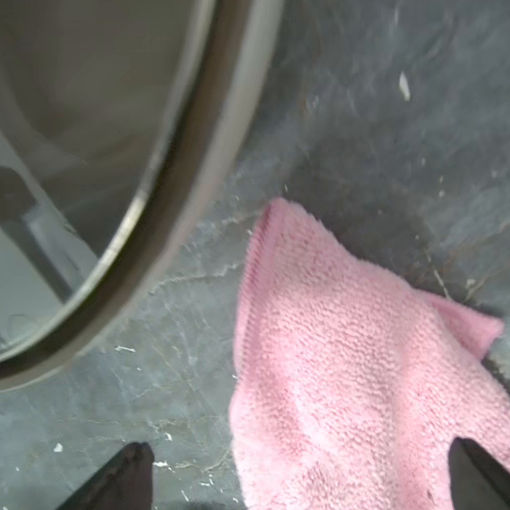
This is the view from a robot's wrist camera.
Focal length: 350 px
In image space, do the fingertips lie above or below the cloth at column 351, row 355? below
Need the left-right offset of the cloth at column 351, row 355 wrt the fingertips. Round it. right by 2 cm
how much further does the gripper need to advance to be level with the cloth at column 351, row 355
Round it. roughly 4 cm
